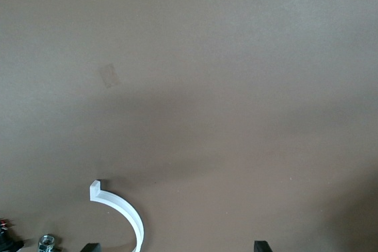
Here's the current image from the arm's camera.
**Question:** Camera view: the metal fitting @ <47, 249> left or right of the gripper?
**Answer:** Looks like left.

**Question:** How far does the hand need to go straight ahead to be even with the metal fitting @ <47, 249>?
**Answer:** Looks like 0.269 m.

